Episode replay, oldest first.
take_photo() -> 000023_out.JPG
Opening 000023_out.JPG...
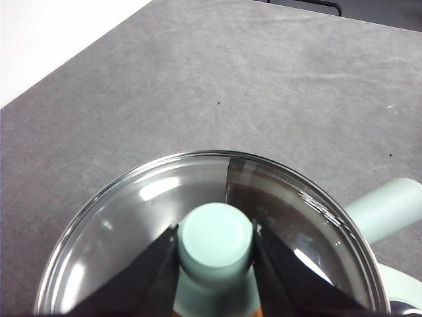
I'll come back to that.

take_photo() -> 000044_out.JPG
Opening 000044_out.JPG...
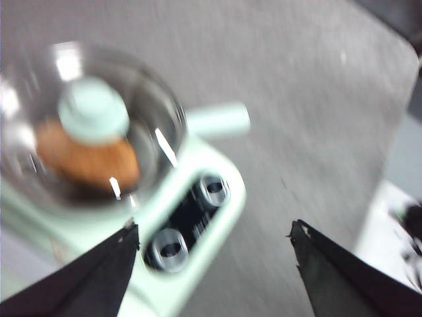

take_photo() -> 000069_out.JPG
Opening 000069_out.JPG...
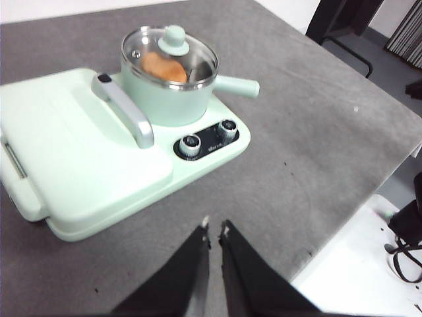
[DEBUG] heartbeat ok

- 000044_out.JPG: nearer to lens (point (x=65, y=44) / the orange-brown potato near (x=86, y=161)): the orange-brown potato near (x=86, y=161)
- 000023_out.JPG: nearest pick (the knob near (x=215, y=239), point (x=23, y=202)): the knob near (x=215, y=239)
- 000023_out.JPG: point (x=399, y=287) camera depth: 8.6 in
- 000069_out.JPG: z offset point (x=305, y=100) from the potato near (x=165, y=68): 11.5 in
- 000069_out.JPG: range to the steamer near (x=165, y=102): 18.2 in
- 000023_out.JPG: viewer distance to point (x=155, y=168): 7.0 in
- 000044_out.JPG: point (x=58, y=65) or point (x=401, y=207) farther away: point (x=401, y=207)
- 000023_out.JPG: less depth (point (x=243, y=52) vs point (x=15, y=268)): point (x=15, y=268)
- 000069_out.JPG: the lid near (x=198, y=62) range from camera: 19.8 in
